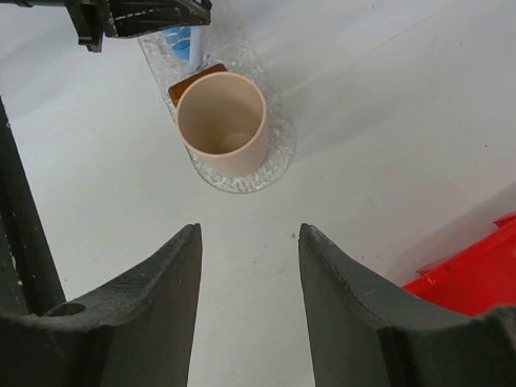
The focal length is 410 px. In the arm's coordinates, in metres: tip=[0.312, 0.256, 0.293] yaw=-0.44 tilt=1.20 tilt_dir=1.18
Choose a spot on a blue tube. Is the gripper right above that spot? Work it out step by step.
Blue tube: pixel (180, 41)
Where the gripper would land: (283, 286)
Error right in the image ≈ -0.097 m
Error up in the image ≈ 0.241 m
Image right, in the arm's axes = (cos(yaw), sin(yaw)) = (cos(-0.44), sin(-0.44)) = (0.905, -0.426)
Image up, in the arm's axes = (-sin(yaw), cos(yaw)) = (0.426, 0.905)
Move = error right * image right + error up * image up = -0.097 * (0.905, -0.426) + 0.241 * (0.426, 0.905) = (0.015, 0.259) m
Target = tip + move = (0.312, 0.256) + (0.015, 0.259) = (0.327, 0.515) m
Distance to move = sqrt(0.015^2 + 0.259^2) = 0.259 m
Lined up (within 0.02 m)? 0.259 >= 0.02, so no
